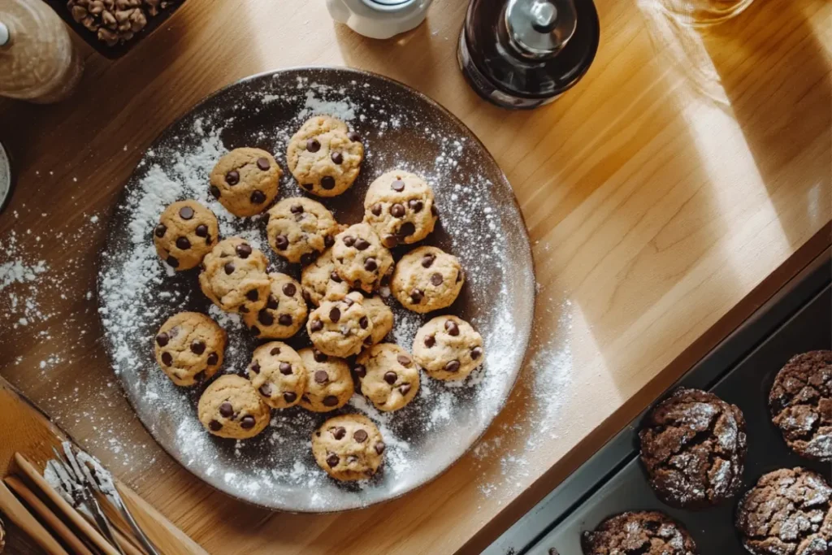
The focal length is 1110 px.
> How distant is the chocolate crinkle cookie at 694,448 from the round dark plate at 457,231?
22.1 cm
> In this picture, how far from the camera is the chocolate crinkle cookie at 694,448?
76.7 cm
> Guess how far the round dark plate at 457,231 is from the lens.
76.1 cm
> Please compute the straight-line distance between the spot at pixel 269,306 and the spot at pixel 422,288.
10.2 cm
